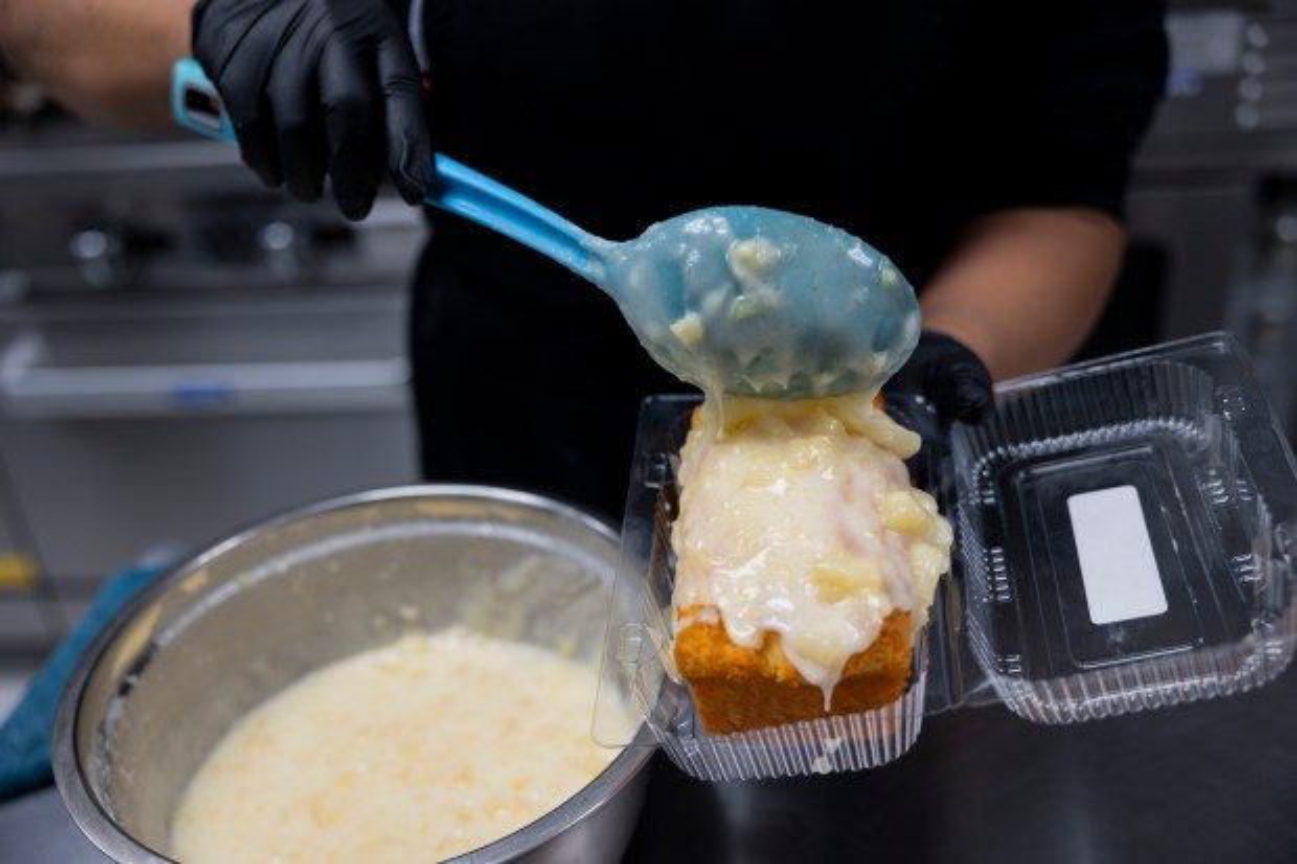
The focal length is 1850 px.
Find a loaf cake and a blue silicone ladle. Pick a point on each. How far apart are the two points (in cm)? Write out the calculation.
Loaf cake: pixel (798, 561), depth ≈ 59.7 cm
Blue silicone ladle: pixel (699, 279), depth ≈ 62.3 cm
Offset in the image plane ≈ 9.8 cm
Depth offset = 62.3 − 59.7 = 2.6 cm
Total distance = √(offset in the image plane² + depth offset²) = √(9.8² + 2.6²) = 10.1 cm
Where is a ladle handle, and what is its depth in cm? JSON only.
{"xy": [444, 189], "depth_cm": 70.3}
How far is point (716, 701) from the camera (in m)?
0.600
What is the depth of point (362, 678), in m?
0.796
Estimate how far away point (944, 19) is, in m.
0.818
